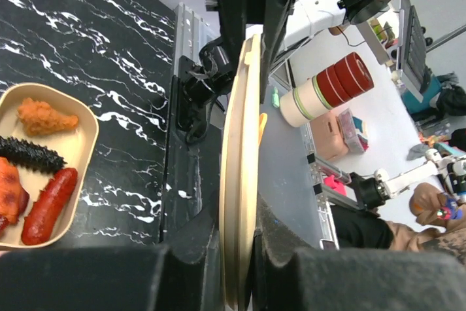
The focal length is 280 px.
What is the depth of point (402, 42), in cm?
62.9
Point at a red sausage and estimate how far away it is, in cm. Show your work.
Location: (48, 206)
Edge pixels: (38, 200), (60, 212)
Size in the image = √((60 - 38)² + (212 - 200)²) = 25 px
True size ≈ 2.5 cm
Depth = focal length · true size / size in the image = 280 · 2.5 / 25 = 28.0 cm
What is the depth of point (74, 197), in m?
0.32
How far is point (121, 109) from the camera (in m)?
0.46
